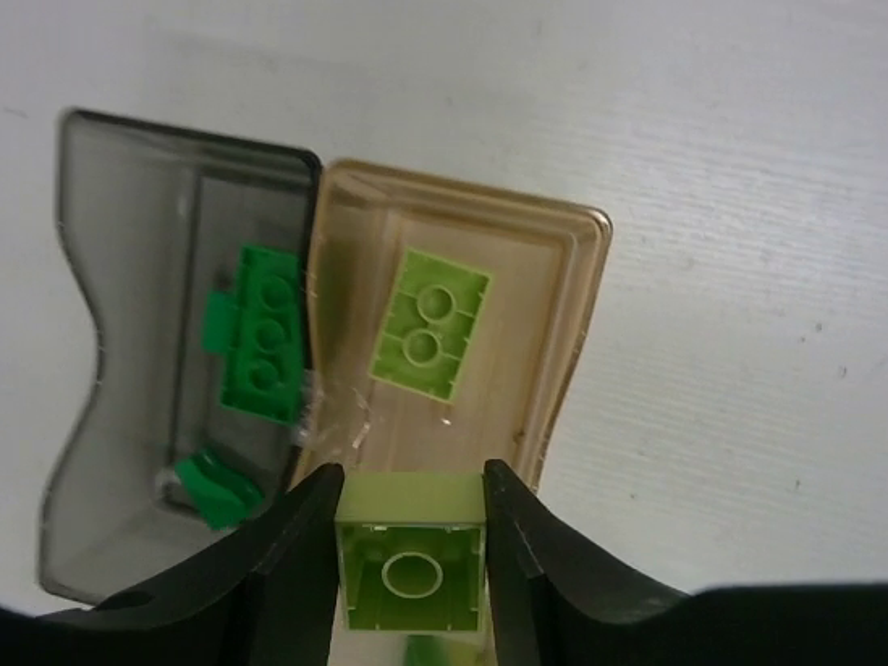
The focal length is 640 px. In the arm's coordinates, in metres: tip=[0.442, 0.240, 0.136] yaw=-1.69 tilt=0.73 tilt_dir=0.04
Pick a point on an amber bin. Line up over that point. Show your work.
Amber bin: at (542, 246)
Going straight down, the gripper lands at: (414, 475)
Error right in the picture: about 0.031 m
Error up in the picture: about 0.058 m
Picture right, in the arm's axes = (cos(yaw), sin(yaw)) = (cos(-1.69), sin(-1.69)) = (-0.119, -0.993)
Picture up, in the arm's axes = (-sin(yaw), cos(yaw)) = (0.993, -0.119)
Move = error right * picture right + error up * picture up = 0.031 * (-0.119, -0.993) + 0.058 * (0.993, -0.119) = (0.054, -0.038) m
Target = tip + move = (0.442, 0.240) + (0.054, -0.038) = (0.496, 0.202) m
Distance to move = sqrt(0.054^2 + (-0.038)^2) = 0.066 m
Lined up already (within 0.02 m)? 0.066 >= 0.02, so no
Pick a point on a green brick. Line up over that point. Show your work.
Green brick: at (439, 295)
Going straight down, the gripper lands at: (414, 475)
Error right in the picture: about -0.005 m (measured parallel to the ground, though from here the point appears right of the landing spot)
Error up in the picture: about 0.041 m
Picture right, in the arm's axes = (cos(yaw), sin(yaw)) = (cos(-1.69), sin(-1.69)) = (-0.119, -0.993)
Picture up, in the arm's axes = (-sin(yaw), cos(yaw)) = (0.993, -0.119)
Move = error right * picture right + error up * picture up = -0.005 * (-0.119, -0.993) + 0.041 * (0.993, -0.119) = (0.041, 0.000) m
Target = tip + move = (0.442, 0.240) + (0.041, 0.000) = (0.483, 0.240) m
Distance to move = sqrt(0.041^2 + 0.000^2) = 0.041 m
Lined up already (within 0.02 m)? 0.041 >= 0.02, so no
